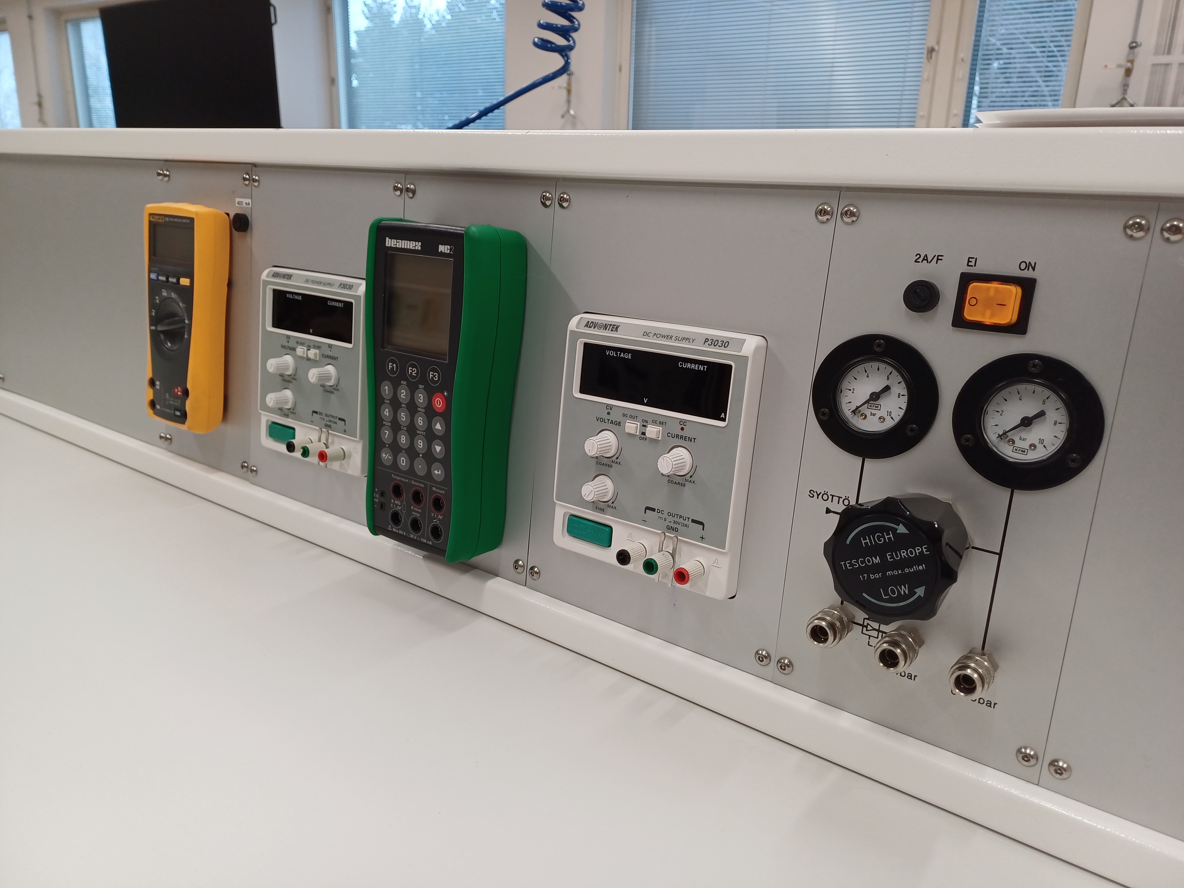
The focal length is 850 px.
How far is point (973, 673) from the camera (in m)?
0.388
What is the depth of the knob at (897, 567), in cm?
41.7
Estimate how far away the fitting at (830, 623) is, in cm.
43.5
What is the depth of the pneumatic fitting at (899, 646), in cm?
41.5
